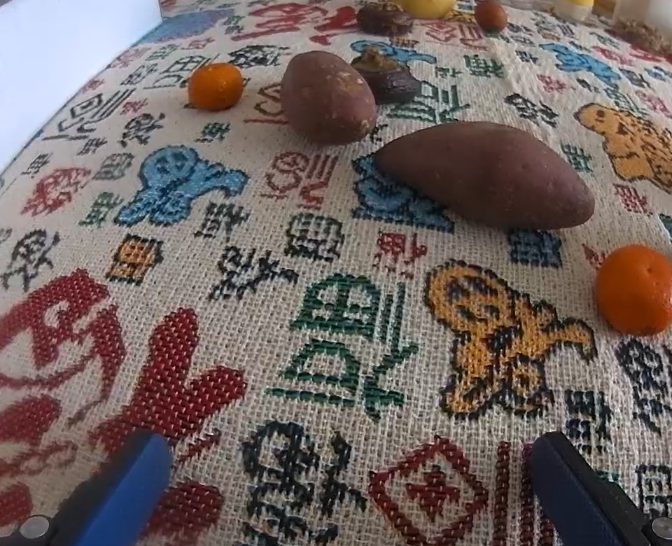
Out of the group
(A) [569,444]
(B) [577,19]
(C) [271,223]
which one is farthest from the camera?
(B) [577,19]

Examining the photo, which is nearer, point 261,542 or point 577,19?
point 261,542

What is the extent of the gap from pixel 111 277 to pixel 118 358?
0.04m

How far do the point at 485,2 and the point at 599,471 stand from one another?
0.37 m

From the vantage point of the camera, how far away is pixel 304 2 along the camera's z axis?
1.245 feet

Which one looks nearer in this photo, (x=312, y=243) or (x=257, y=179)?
(x=312, y=243)

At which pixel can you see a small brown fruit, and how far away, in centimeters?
[491, 15], 31.0 centimeters

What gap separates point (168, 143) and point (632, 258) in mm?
216

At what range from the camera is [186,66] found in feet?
0.93

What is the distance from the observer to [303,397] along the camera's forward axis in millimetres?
120

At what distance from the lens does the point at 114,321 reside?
0.14 meters

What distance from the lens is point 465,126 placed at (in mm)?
150

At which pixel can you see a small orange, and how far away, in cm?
(215, 85), 21.5 cm

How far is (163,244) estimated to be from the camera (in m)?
0.16

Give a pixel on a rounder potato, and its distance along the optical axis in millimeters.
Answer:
[329, 98], 172 millimeters

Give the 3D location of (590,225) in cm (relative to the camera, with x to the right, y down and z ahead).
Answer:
(10.9, -2.3, 16.3)

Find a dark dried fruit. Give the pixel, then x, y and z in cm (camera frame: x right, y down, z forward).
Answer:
(388,73), at (2.6, -10.3, 20.5)

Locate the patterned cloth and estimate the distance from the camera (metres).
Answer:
[353, 339], 0.131 metres

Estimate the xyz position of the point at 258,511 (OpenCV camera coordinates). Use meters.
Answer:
(-0.021, 0.061, 0.099)

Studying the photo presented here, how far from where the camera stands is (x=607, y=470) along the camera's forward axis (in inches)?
3.83

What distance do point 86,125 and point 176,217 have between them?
5.40 inches

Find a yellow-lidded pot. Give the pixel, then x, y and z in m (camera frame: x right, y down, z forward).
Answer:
[575,0], at (0.271, -0.325, 0.371)

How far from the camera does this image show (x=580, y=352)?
0.12 metres
